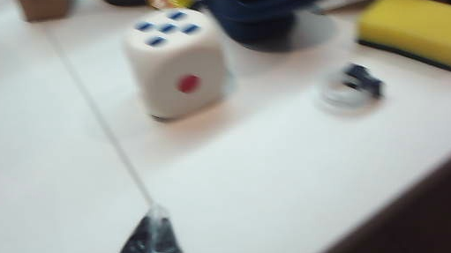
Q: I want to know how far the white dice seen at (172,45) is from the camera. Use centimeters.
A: 34.7
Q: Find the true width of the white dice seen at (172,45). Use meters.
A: 0.081
